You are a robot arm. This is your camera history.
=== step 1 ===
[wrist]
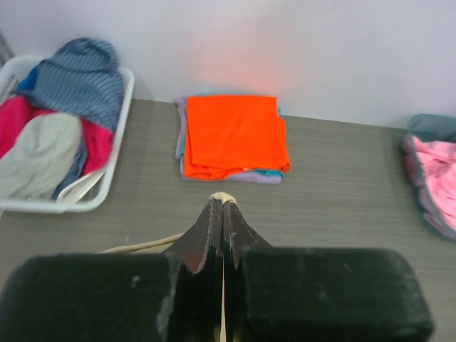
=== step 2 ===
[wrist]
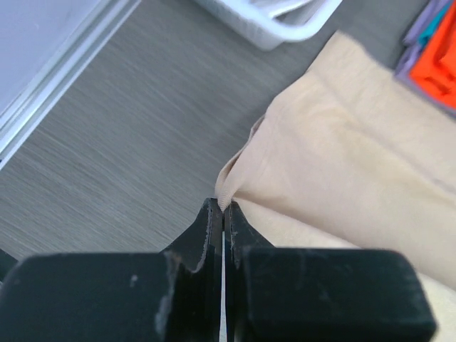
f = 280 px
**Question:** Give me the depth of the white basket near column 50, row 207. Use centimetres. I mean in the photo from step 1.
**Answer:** Looks like 45.4 centimetres.

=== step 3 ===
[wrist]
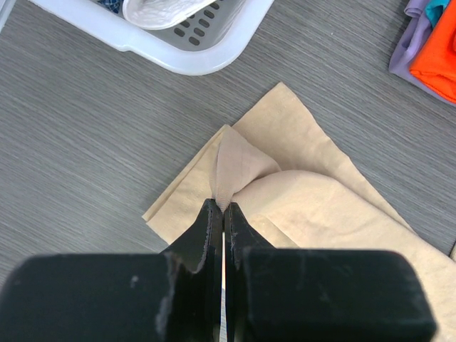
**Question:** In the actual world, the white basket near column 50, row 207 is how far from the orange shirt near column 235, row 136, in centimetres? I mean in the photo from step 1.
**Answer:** I get 38.9 centimetres.

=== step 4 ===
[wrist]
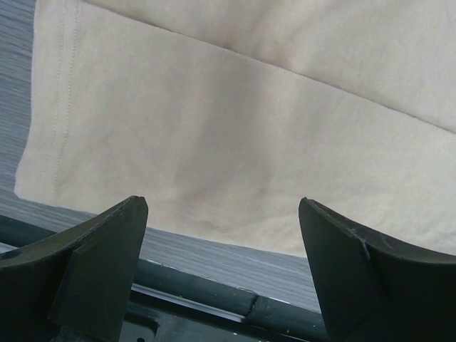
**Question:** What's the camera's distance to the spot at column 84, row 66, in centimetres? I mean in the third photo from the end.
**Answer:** About 35.3 centimetres.

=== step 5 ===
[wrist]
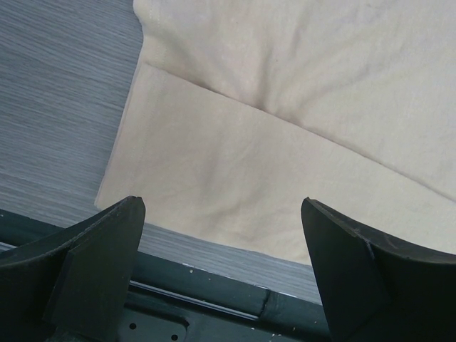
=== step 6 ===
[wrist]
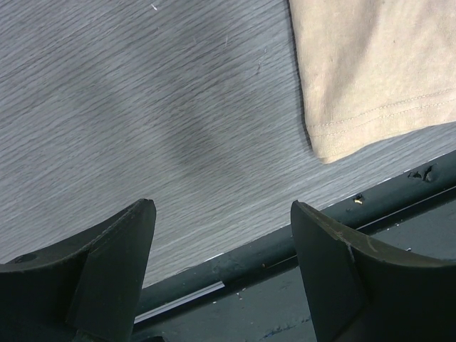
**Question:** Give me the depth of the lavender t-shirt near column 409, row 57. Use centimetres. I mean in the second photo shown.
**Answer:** It's 36.8 centimetres away.

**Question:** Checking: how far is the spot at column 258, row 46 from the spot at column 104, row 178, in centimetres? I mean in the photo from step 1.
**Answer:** My estimate is 40.5 centimetres.

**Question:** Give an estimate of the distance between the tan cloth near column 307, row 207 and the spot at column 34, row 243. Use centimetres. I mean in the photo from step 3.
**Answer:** Around 27.0 centimetres, point to point.

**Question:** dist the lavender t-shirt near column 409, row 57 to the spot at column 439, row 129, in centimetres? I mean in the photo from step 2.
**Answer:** About 11.2 centimetres, straight-line.

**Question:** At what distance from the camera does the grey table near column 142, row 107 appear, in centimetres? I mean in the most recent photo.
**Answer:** Maybe 18.1 centimetres.

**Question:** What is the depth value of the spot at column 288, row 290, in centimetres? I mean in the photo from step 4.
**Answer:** Its depth is about 21.8 centimetres.

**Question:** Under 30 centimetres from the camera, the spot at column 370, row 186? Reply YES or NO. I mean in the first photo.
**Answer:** NO.

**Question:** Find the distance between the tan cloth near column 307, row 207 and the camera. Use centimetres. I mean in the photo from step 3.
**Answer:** 26.2 centimetres from the camera.

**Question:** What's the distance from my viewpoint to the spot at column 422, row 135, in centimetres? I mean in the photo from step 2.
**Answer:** The camera is 38.6 centimetres from the spot at column 422, row 135.

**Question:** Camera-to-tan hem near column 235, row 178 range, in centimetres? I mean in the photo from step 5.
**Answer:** Depth: 25.5 centimetres.

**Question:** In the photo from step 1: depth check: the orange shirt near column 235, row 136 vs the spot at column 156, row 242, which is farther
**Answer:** The orange shirt near column 235, row 136 is further away.

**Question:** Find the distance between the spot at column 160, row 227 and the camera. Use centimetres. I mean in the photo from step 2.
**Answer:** It's 34.1 centimetres away.

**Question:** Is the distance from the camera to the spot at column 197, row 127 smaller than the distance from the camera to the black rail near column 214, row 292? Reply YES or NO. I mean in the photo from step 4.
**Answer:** YES.

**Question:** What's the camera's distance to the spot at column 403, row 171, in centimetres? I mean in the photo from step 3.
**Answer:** It's roughly 28.4 centimetres from the lens.

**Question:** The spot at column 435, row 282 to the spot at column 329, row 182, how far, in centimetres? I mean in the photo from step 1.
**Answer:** They're about 31.2 centimetres apart.

